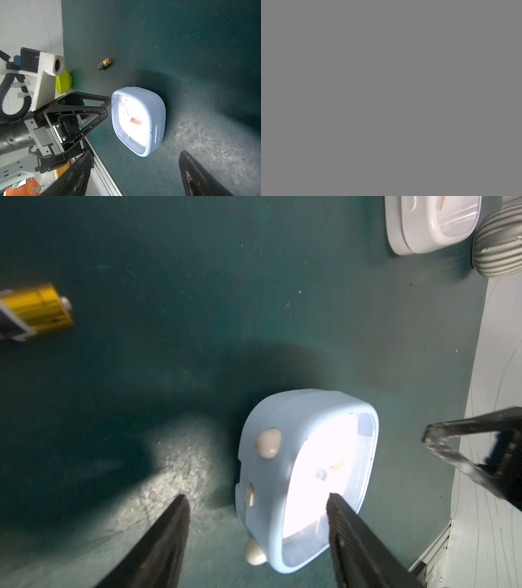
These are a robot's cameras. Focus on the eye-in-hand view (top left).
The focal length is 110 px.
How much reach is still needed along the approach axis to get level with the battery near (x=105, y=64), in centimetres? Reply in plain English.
The battery near (x=105, y=64) lies ahead of the gripper tips, along the gripper axis, by 20.0 centimetres.
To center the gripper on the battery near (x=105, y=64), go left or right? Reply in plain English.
In the photo, the battery near (x=105, y=64) is found to the left of the gripper.
